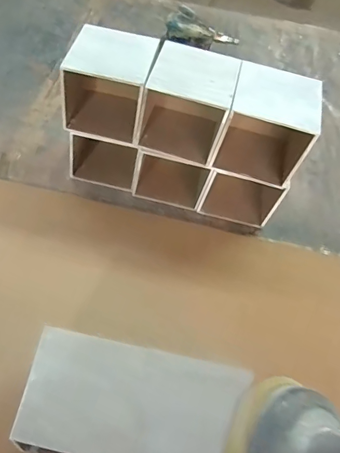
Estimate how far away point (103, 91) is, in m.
0.540
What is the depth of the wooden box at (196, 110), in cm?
58.7
